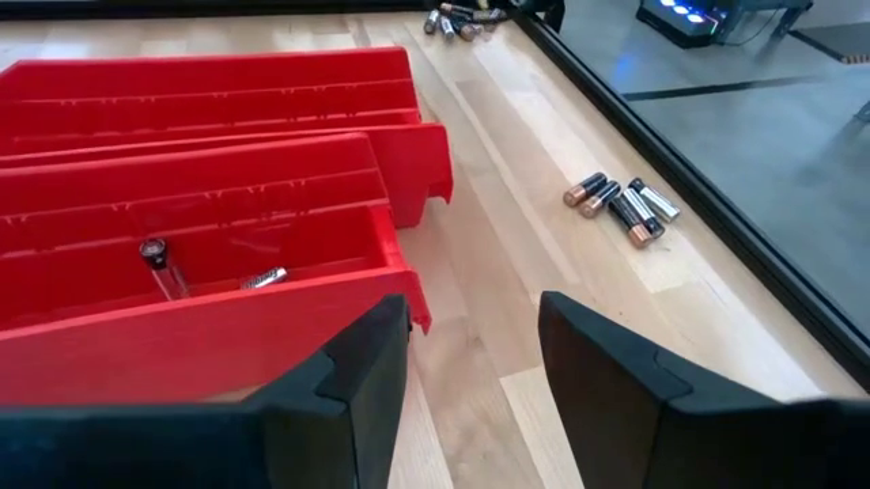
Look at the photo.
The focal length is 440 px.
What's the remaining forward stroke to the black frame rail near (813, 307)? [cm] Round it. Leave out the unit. 19
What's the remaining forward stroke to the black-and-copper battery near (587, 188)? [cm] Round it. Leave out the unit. 28
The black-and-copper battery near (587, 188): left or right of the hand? right
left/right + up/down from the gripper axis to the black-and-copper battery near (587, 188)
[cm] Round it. right by 12, down by 4
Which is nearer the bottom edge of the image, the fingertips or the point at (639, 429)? the point at (639, 429)
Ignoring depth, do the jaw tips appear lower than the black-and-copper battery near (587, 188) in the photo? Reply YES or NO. YES
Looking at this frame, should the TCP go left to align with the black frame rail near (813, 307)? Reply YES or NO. NO
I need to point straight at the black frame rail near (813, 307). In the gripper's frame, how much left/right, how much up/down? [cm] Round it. right by 27, down by 10
